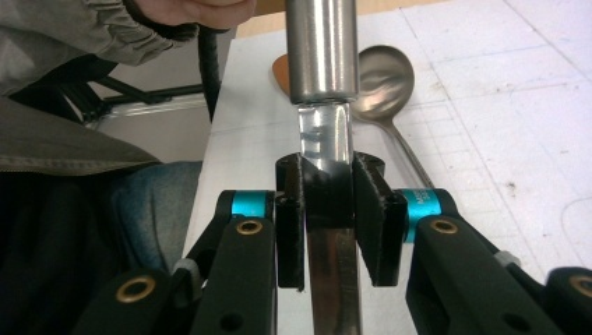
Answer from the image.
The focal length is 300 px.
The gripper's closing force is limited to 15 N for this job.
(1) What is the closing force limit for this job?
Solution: The closing force limit is 15 N.
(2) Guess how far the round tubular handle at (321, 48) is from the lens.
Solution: 0.087 m
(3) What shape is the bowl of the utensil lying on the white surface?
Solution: Round and shallow
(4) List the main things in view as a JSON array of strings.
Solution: ["black gripper with teal bands", "metal utensil held in the gripper", "metal ladle or large spoon", "white surface with faint lines", "person's hand and sleeve", "blue jeans"]
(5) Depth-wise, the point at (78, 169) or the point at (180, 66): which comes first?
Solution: the point at (78, 169)
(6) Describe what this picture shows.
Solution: A black gripper holds a shiny metal utensil by its flat part above a white, marked surface, with a metal ladle or large spoon lying behind it and a person partly visible at the left.
